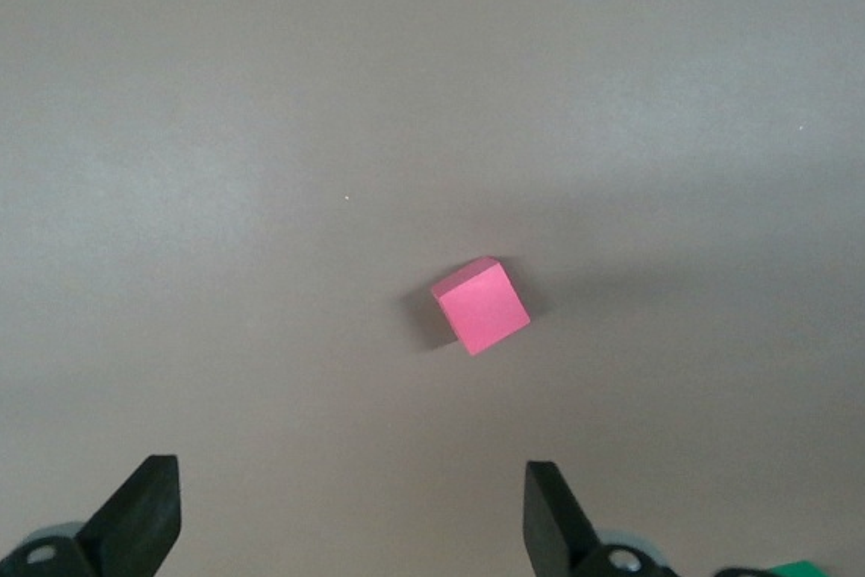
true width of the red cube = 6.3 cm
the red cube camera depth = 49.7 cm
